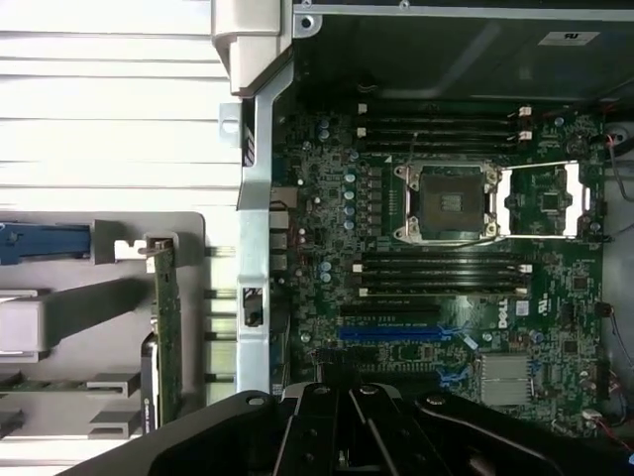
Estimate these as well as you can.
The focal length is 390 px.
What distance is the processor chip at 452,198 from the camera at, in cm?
About 34.9 cm

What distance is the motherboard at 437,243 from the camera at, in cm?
About 34.9 cm

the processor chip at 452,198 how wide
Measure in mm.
About 57 mm

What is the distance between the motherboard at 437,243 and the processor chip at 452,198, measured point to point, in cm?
About 4.2 cm

